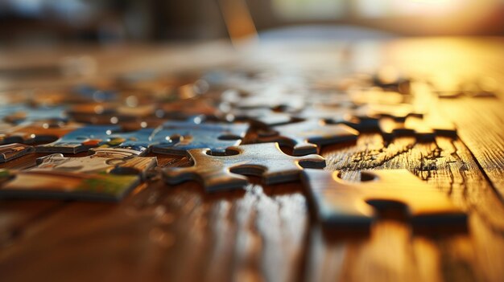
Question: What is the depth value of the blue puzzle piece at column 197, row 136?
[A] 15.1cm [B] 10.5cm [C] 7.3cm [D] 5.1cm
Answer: A

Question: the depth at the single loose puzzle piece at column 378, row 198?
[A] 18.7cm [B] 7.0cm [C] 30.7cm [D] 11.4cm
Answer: D

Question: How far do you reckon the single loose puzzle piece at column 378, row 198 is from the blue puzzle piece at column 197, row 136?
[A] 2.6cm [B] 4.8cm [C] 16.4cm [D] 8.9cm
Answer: B

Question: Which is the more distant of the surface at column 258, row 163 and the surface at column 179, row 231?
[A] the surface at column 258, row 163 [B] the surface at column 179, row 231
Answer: A

